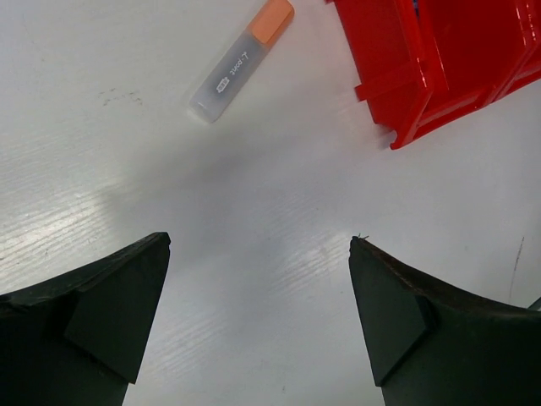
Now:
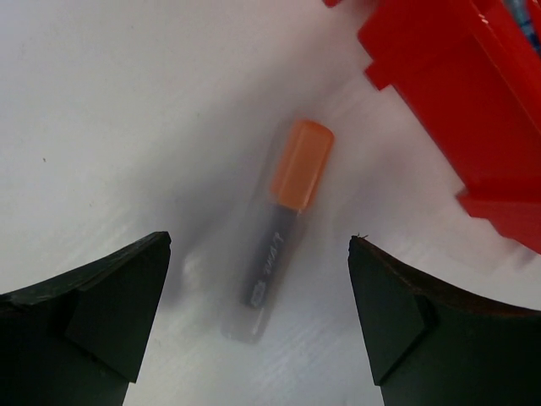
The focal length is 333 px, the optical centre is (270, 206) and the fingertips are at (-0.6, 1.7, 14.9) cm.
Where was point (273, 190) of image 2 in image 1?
[249, 27]
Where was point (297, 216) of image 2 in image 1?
[261, 46]
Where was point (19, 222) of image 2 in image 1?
out of view
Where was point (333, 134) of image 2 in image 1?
[293, 9]
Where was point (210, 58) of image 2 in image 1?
out of view
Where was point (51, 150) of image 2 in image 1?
out of view
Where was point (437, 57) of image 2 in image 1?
out of view
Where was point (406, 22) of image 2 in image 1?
out of view
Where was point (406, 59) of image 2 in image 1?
out of view
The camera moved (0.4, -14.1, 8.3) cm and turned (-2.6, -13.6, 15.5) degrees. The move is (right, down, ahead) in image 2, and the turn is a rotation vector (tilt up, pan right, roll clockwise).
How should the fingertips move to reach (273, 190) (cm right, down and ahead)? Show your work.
Same point in image 1: (249, 27)
Lens distortion: small
With the camera's turn undone = (249, 27) rotated by (2.6, 13.6, -15.5) degrees = (277, 10)
Disparity in y = 10 - 190 = -180 px
Pixels from centre = 10 - 206 = -196 px
Depth = (focal length * move down - pixels from centre * move ahead) / disparity = (333 * (-14.1) - (-196) * 8.3) / (-180) = (-4695.3 - (-1626.8)) / (-180) = -3068.5 / (-180) = 17.0 cm
Right of the camera = (x - centre x) * depth / focal length = (273 - 270) * 17.0 / 333 = 0.2 cm
Down from the camera = (y - centre y) * depth / focal length = (190 - 206) * 17.0 / 333 = -0.8 cm
Offset = (right, down, depth) - fingertips = (0.2, -0.8, 17.0) - (-0.6, 1.7, 14.9) = (0.8, -2.5, 2.1) cm
If I closed now, would that point be between the fingertips? no
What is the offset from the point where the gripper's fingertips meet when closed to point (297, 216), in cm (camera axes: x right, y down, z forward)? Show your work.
Same point in image 1: (261, 46)
Lens distortion: small
With the camera's turn undone = (261, 46) rotated by (2.6, 13.6, -15.5) degrees = (294, 24)
Disparity in y = 24 - 216 = -192 px
Pixels from centre = 24 - 206 = -182 px
Depth = (focal length * move down - pixels from centre * move ahead) / disparity = (333 * (-14.1) - (-182) * 8.3) / (-192) = (-4695.3 - (-1510.6)) / (-192) = -3184.7 / (-192) = 16.6 cm
Right of the camera = (x - centre x) * depth / focal length = (297 - 270) * 16.6 / 333 = 1.3 cm
Down from the camera = (y - centre y) * depth / focal length = (216 - 206) * 16.6 / 333 = 0.5 cm
Offset = (right, down, depth) - fingertips = (1.3, 0.5, 16.6) - (-0.6, 1.7, 14.9) = (1.9, -1.2, 1.7) cm
If I closed now, would that point be between the fingertips? no
